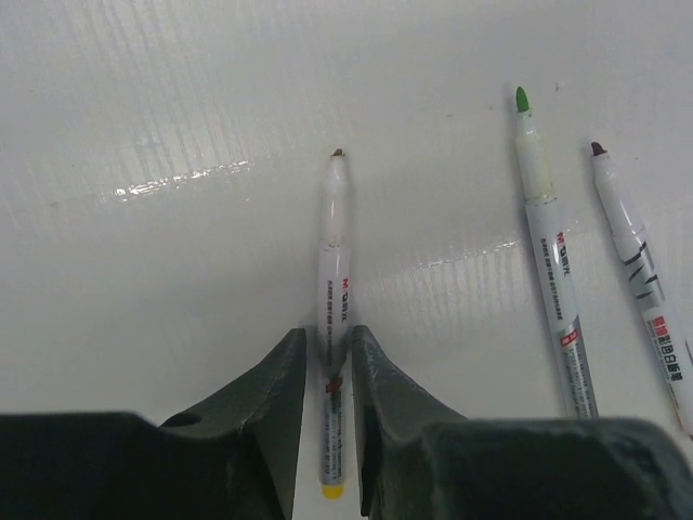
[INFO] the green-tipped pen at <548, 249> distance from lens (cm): 13.9
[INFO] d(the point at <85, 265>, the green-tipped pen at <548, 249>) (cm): 15.2
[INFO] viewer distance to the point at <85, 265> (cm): 13.6
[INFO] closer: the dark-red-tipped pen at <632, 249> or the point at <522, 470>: point at <522, 470>
